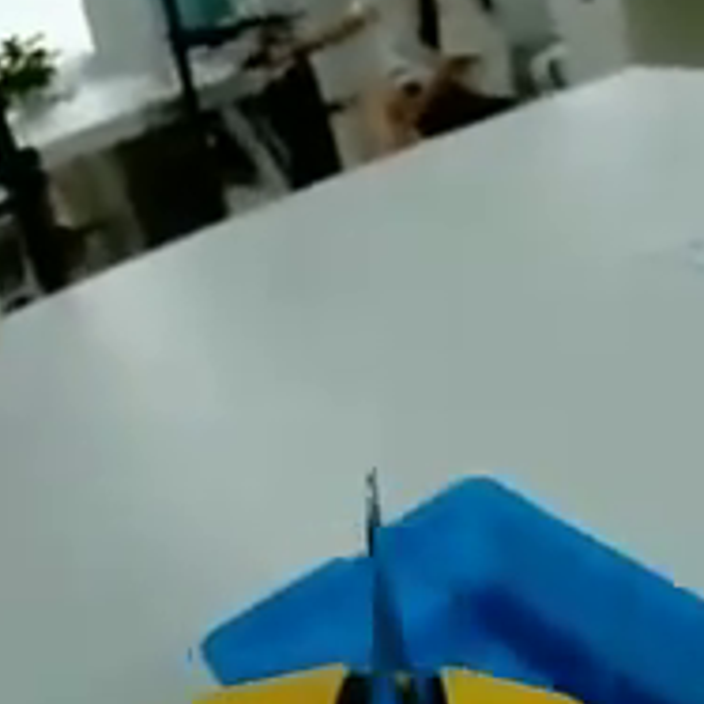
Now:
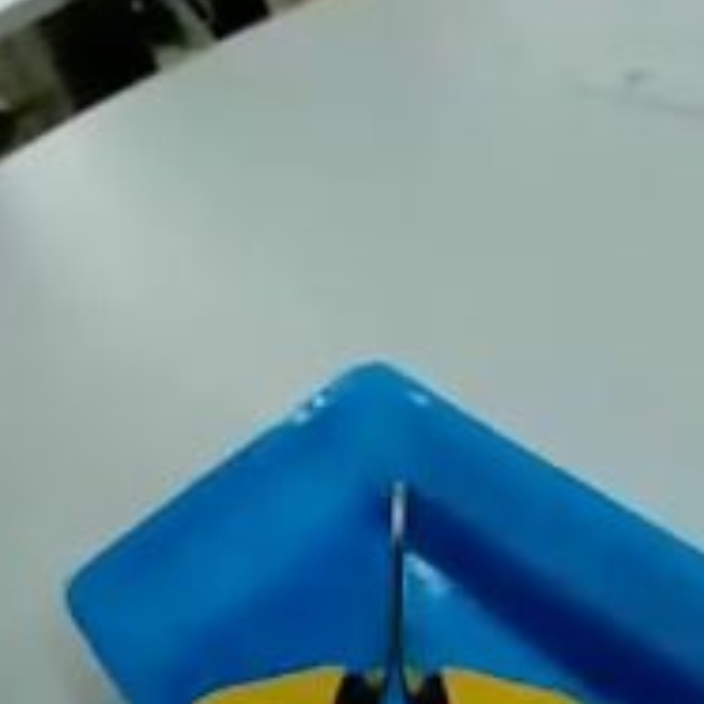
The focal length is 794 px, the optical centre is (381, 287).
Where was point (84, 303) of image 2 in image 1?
[184, 411]
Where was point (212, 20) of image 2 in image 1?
[287, 166]
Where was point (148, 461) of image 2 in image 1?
[249, 552]
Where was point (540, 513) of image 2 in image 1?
[612, 598]
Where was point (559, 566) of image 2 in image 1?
[624, 646]
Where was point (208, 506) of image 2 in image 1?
[326, 580]
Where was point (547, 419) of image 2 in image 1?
[613, 535]
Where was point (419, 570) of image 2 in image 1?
[499, 652]
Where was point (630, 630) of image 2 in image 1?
[683, 700]
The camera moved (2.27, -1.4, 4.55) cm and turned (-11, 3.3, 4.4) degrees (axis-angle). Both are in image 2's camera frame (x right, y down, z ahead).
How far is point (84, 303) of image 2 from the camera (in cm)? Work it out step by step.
Same point in image 1: (184, 411)
Lens distortion: too large to triangulate
Depth ≈ 43.6 cm
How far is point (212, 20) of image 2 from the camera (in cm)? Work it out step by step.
Same point in image 1: (287, 166)
Lens distortion: too large to triangulate
Depth ≈ 239.2 cm
